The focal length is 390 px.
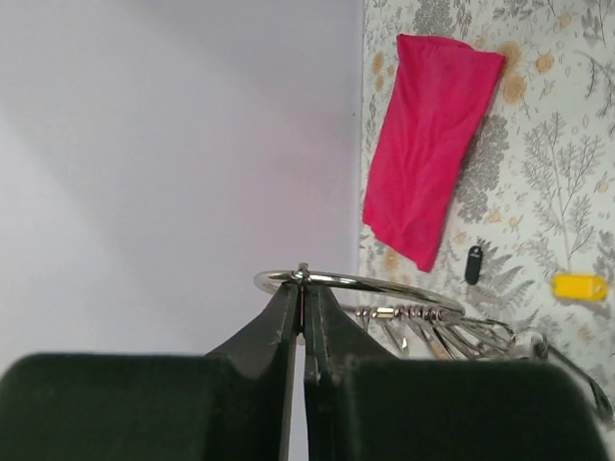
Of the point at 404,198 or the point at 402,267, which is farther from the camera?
the point at 402,267

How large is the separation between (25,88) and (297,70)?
0.442 metres

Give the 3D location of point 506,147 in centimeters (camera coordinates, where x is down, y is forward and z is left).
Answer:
(-9.3, 43.2, -22.3)

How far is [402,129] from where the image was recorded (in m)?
0.592

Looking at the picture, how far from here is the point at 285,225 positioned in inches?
28.49

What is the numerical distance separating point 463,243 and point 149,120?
524 mm

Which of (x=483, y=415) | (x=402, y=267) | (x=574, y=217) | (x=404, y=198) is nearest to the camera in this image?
(x=483, y=415)

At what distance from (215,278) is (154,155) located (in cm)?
23.1

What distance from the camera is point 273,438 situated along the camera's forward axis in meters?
0.060

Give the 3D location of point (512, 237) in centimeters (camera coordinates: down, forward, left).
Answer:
(0.8, 42.0, -22.4)

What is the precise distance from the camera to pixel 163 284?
644 mm

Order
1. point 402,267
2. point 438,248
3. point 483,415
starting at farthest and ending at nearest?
point 402,267, point 438,248, point 483,415

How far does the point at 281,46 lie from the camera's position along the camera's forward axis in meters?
0.730

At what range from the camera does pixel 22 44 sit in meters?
0.579

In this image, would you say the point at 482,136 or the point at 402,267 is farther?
the point at 402,267

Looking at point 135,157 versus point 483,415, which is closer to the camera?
point 483,415

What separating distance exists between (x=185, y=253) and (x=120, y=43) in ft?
1.173

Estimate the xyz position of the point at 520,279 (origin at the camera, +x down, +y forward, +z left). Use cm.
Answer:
(5.3, 40.8, -22.7)

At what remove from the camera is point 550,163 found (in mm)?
381

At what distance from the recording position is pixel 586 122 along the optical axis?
0.350 m

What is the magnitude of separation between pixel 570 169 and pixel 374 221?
1.005ft

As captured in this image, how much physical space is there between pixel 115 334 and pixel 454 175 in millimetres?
561

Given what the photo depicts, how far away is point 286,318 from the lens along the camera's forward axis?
97mm
